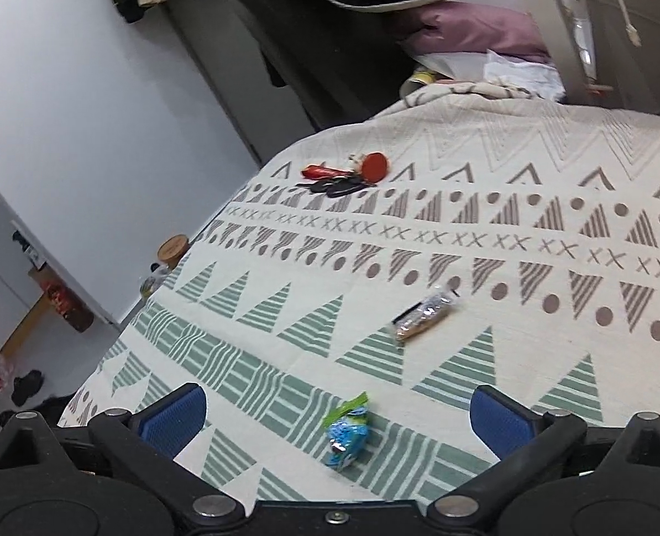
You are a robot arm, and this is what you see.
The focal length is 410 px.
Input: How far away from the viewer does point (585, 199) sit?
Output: Maybe 34.5 cm.
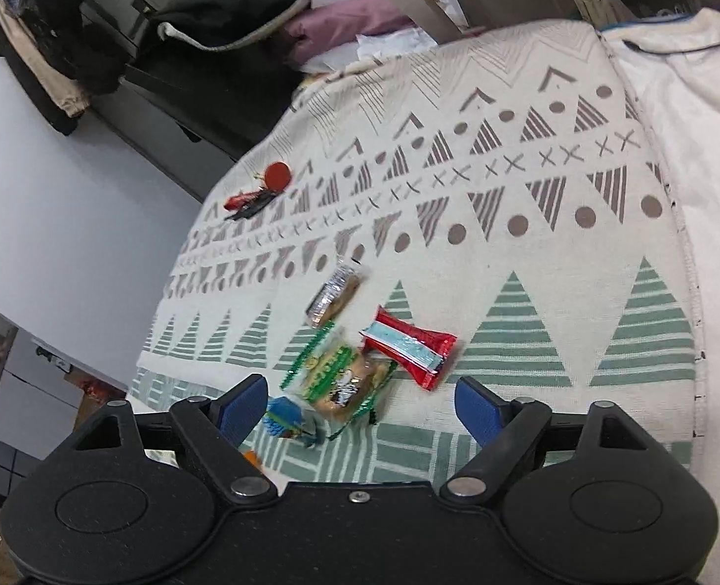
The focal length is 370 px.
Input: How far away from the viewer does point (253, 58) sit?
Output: Maybe 68.9 cm.
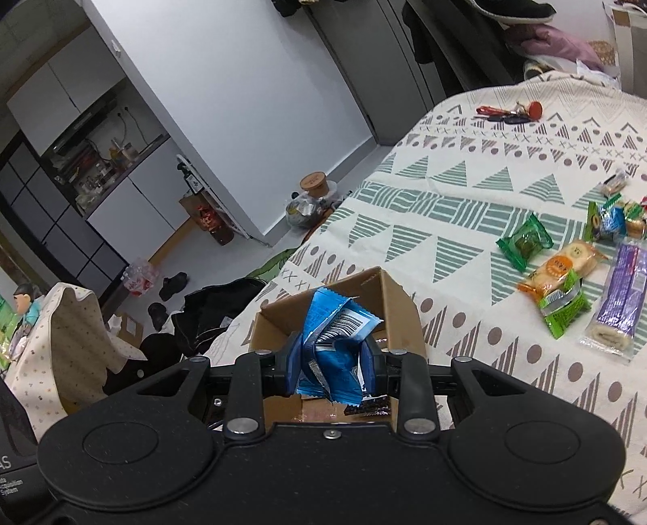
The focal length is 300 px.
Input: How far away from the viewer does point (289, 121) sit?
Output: Maybe 138.7 cm.
